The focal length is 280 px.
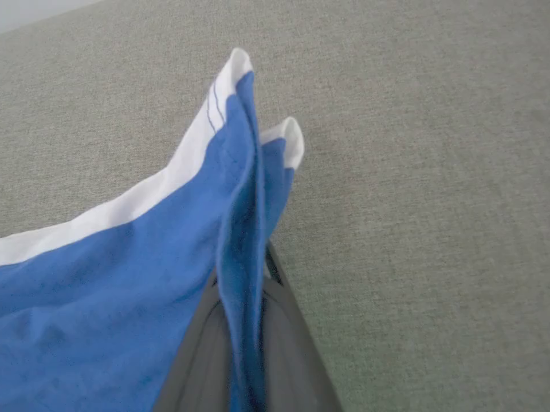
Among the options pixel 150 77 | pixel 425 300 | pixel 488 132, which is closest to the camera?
pixel 425 300

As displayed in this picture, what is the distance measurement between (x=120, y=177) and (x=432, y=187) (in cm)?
17.6

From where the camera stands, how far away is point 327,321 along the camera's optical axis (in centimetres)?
13.0

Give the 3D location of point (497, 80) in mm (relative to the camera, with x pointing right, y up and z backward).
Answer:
(132, 75, -180)

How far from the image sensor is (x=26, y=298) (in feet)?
0.47

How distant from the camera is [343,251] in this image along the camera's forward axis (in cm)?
14.2

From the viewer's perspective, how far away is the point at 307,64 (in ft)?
0.66

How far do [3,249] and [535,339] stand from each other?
0.28 m

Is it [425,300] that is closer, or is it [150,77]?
[425,300]

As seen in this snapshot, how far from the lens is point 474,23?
0.21m

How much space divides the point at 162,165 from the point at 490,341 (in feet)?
0.61

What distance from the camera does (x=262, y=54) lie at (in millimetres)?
212

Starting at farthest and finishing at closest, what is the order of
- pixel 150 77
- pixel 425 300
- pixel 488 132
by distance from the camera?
1. pixel 150 77
2. pixel 488 132
3. pixel 425 300

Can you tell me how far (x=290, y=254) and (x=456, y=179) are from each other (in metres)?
0.09

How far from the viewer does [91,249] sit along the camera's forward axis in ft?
0.48

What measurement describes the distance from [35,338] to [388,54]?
268 mm

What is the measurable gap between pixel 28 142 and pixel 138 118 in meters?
0.09

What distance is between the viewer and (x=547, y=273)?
130mm

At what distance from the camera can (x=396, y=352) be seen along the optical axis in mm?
124

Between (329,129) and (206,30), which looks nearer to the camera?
(329,129)

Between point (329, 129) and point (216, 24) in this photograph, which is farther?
point (216, 24)

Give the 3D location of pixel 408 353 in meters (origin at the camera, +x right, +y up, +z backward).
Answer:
(0.058, -0.065, -0.123)

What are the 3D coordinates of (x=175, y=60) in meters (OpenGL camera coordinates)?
(-0.078, 0.113, -0.220)
